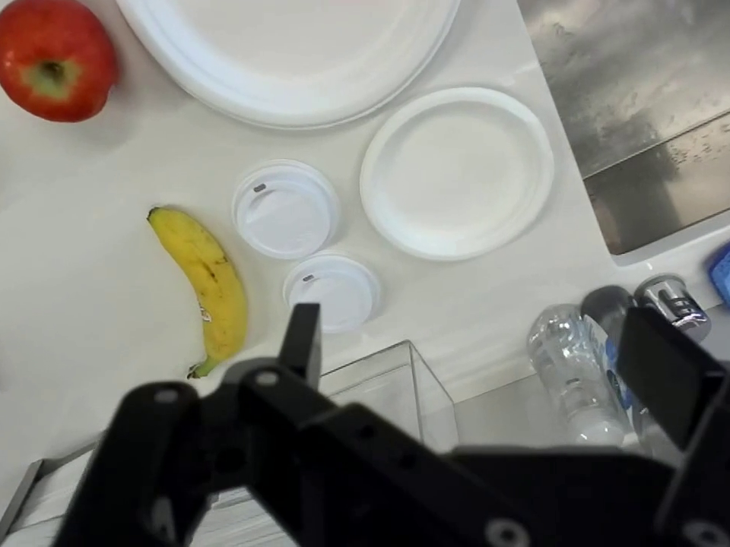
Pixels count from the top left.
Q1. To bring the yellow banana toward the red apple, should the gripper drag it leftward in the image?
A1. yes

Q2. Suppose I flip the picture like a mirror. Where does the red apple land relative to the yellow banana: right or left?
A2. right

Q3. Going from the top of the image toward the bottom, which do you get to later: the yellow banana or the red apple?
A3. the yellow banana

